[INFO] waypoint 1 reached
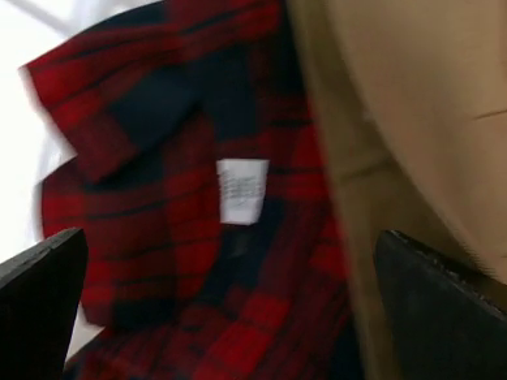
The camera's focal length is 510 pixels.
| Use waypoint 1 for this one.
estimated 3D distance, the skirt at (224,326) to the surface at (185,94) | 10.4 cm. |
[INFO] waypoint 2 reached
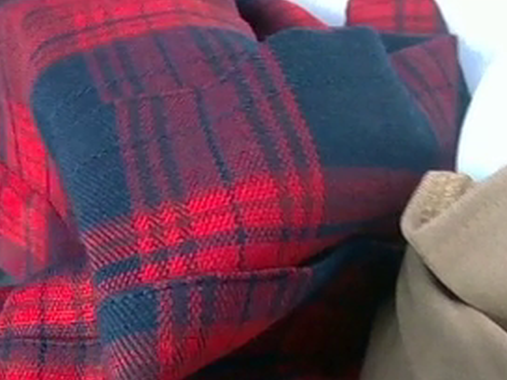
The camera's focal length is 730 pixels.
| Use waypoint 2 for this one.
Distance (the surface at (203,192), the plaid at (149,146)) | 1.6 cm. |
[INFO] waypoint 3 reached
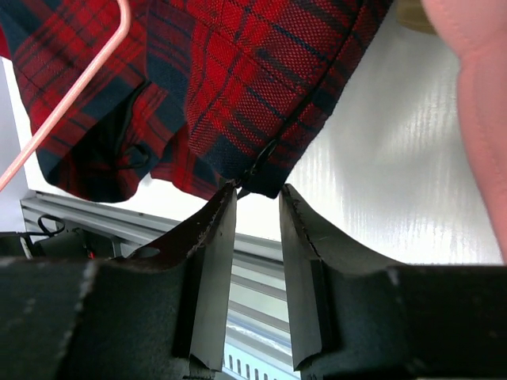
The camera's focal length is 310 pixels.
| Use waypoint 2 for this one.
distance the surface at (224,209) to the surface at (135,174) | 2.0 cm. |
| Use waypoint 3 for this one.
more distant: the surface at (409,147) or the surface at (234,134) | The surface at (409,147). |
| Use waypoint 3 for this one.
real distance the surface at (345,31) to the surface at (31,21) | 23.7 cm. |
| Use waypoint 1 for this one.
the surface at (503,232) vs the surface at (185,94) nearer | The surface at (503,232). |
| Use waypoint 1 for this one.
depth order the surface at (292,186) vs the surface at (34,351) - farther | The surface at (292,186). |
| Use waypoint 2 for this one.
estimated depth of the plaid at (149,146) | 14.7 cm. |
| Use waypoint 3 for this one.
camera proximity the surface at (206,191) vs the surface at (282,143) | The surface at (282,143). |
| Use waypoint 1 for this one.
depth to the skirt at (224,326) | 20.5 cm. |
